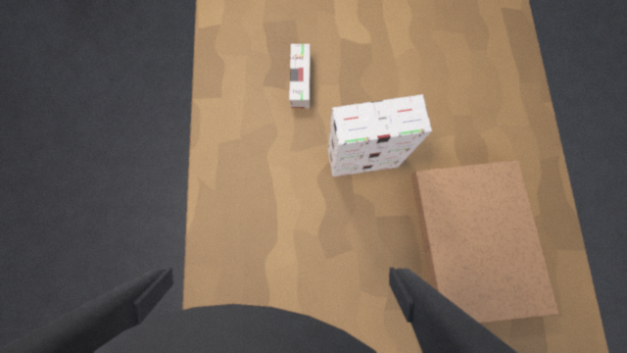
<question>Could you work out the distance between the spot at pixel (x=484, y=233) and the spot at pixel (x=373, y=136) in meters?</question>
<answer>0.201 metres</answer>
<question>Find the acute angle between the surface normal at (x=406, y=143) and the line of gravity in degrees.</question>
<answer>90 deg</answer>
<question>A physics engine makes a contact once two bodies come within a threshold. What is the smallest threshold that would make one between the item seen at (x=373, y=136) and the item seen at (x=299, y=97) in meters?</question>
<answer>0.066 metres</answer>
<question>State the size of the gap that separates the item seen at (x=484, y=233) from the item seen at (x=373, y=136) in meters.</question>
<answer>0.020 metres</answer>
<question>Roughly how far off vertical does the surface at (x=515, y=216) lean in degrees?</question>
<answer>90 deg</answer>
